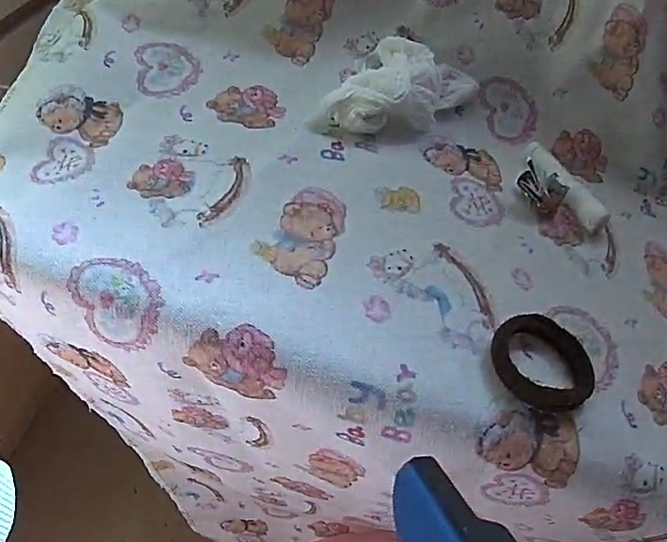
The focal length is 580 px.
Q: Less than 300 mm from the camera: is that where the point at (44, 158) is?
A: yes
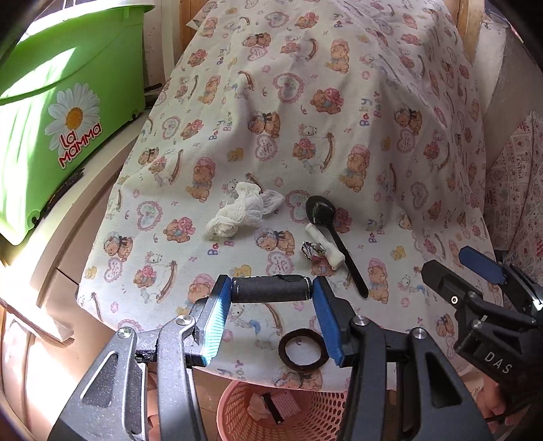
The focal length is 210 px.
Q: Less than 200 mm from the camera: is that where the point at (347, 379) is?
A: yes
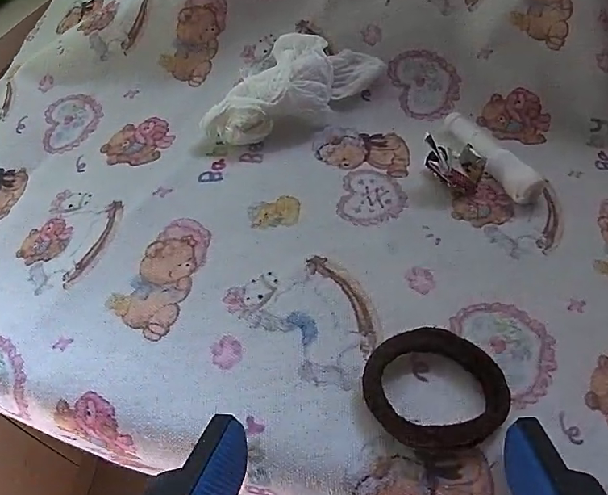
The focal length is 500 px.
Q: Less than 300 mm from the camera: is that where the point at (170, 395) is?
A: yes
